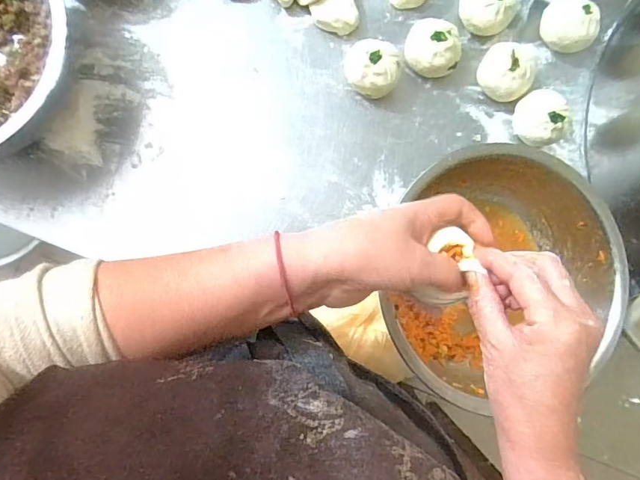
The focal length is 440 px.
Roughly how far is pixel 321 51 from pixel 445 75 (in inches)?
5.57

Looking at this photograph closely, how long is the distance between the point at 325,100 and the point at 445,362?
0.312 metres

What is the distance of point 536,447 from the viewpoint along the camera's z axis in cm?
25.3

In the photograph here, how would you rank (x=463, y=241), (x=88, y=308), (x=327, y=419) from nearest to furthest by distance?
1. (x=327, y=419)
2. (x=88, y=308)
3. (x=463, y=241)

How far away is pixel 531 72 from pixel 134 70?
0.427 m

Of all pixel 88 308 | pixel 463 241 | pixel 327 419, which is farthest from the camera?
pixel 463 241

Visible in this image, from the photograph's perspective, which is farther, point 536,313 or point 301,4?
point 301,4

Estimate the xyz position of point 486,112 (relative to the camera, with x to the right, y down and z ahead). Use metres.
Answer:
(0.193, -0.148, 0.498)

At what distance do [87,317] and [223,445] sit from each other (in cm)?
12.1

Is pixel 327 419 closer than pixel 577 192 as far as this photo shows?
Yes

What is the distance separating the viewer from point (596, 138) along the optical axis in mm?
499

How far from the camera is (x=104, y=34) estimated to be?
0.462m

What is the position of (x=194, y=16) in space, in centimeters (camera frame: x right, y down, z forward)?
(-13.6, -24.4, 48.0)

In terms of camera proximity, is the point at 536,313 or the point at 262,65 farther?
the point at 262,65

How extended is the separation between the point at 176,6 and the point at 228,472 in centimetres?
47.7

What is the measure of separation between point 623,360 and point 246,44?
0.565 m

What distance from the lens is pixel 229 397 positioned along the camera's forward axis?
19.4cm

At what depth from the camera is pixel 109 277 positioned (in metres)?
0.255

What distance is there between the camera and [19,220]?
1.469ft

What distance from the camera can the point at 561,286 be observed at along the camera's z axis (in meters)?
0.269

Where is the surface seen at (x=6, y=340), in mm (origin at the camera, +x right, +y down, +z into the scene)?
(-163, 52, 233)

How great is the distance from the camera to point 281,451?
181 millimetres

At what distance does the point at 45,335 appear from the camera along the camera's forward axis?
0.239m
